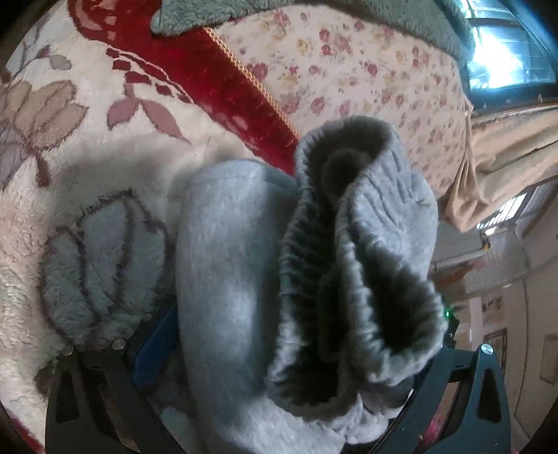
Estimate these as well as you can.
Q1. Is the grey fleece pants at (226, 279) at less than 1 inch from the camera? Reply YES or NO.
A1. NO

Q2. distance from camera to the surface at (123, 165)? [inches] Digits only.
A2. 4.1

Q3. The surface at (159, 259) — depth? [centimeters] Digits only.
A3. 10.6

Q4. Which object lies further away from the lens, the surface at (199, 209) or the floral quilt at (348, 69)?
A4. floral quilt at (348, 69)

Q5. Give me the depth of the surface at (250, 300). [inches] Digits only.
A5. 3.1

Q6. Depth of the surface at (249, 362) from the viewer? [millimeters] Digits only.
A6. 70

